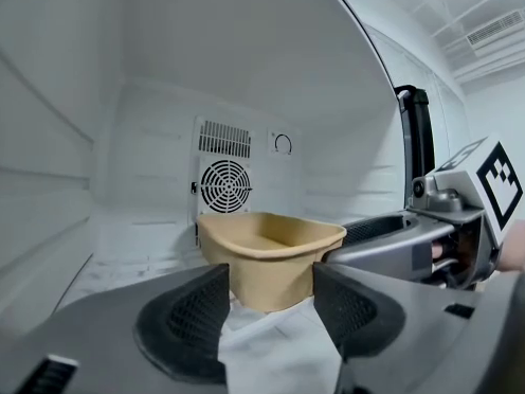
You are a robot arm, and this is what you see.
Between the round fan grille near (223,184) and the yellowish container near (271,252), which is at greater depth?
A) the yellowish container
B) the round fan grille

B

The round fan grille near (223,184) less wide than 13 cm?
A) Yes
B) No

A

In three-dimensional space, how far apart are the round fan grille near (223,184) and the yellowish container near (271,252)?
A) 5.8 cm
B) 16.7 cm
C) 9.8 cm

B

